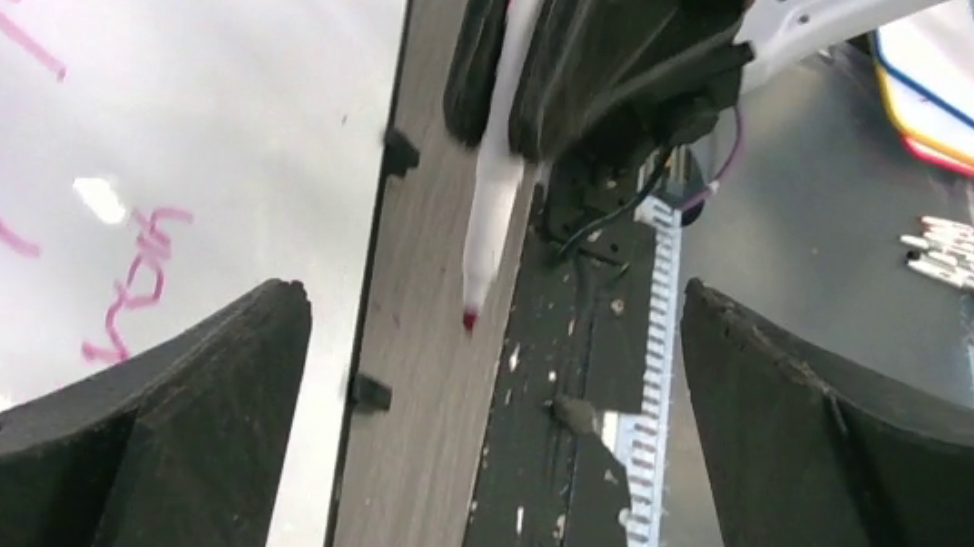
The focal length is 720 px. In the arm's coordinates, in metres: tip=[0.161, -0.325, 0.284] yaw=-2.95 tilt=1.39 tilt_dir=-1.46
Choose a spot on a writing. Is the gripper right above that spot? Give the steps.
Writing: at (135, 293)
Where the gripper would land: (476, 313)
Gap right in the image ≈ -0.079 m
Gap up in the image ≈ 0.049 m
Image right, in the arm's axes = (cos(yaw), sin(yaw)) = (cos(-2.95), sin(-2.95)) = (-0.982, -0.190)
Image up, in the arm's axes = (-sin(yaw), cos(yaw)) = (0.190, -0.982)
Move = gap right × image right + gap up × image up = -0.079 × (-0.982, -0.190) + 0.049 × (0.190, -0.982) = (0.087, -0.033) m
Goal = tip + move = (0.161, -0.325) + (0.087, -0.033) = (0.248, -0.358) m
Distance to move = √(0.087² + (-0.033)²) = 0.093 m
Lined up (within 0.02 m)? 0.093 ≥ 0.02, so no
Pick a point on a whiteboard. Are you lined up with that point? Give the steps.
Whiteboard: at (168, 11)
Where the gripper would land: (476, 313)
Gap right in the image ≈ -0.095 m
Gap up in the image ≈ 0.174 m
Image right, in the arm's axes = (cos(yaw), sin(yaw)) = (cos(-2.95), sin(-2.95)) = (-0.982, -0.190)
Image up, in the arm's axes = (-sin(yaw), cos(yaw)) = (0.190, -0.982)
Move = gap right × image right + gap up × image up = -0.095 × (-0.982, -0.190) + 0.174 × (0.190, -0.982) = (0.126, -0.153) m
Goal = tip + move = (0.161, -0.325) + (0.126, -0.153) = (0.287, -0.478) m
Distance to move = √(0.126² + (-0.153)²) = 0.198 m
Lined up (within 0.02 m)? 0.198 ≥ 0.02, so no
